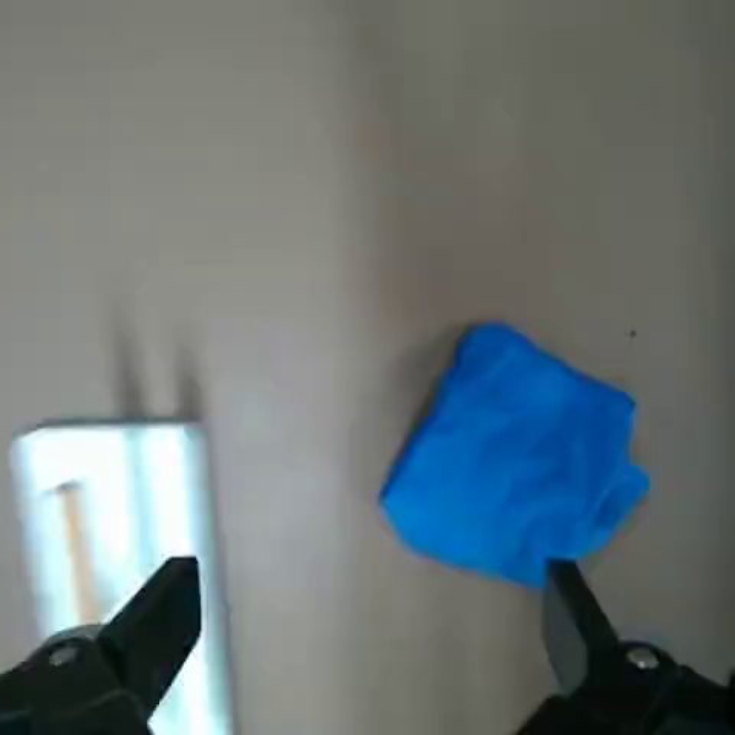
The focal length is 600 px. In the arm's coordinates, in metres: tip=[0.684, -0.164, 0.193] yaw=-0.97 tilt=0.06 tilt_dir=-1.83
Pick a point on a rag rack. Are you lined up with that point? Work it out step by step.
Rag rack: pixel (130, 490)
Spot straight below the gripper: (385, 406)
Gap right in the picture ≈ -0.151 m
Gap up in the picture ≈ -0.048 m
Picture right, in the arm's axes = (cos(yaw), sin(yaw)) = (cos(-0.97), sin(-0.97)) = (0.565, -0.825)
Picture up, in the arm's axes = (-sin(yaw), cos(yaw)) = (0.825, 0.565)
Move = gap right · picture right + gap up · picture up = -0.151 · (0.565, -0.825) + (-0.048) · (0.825, 0.565) = (-0.125, 0.097) m
Goal = tip + move = (0.684, -0.164) + (-0.125, 0.097) = (0.559, -0.067) m
Length of the move = √((-0.125)² + 0.097²) = 0.158 m
Lined up (within 0.02 m)? 0.158 ≥ 0.02, so no
